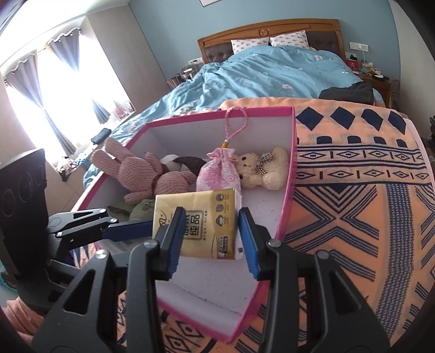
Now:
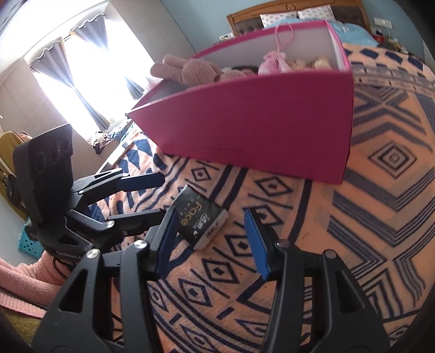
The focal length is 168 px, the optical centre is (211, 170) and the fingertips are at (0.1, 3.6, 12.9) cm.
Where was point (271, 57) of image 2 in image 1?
[215, 159]
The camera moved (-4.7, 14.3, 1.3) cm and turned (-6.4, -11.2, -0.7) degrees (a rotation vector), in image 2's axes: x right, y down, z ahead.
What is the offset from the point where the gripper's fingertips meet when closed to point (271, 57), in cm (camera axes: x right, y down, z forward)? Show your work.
In image 1: (215, 159)
Lens distortion: too large to triangulate
Depth by eye ≈ 21.6 cm
Right of the camera ≈ 10.0 cm
Down from the camera ≈ -18.6 cm
From the fingertips = (right, down, depth) − fingertips = (10.0, -18.6, 21.6) − (0.1, 3.6, 12.9) = (9.9, -22.2, 8.7) cm
Between the fingers? no
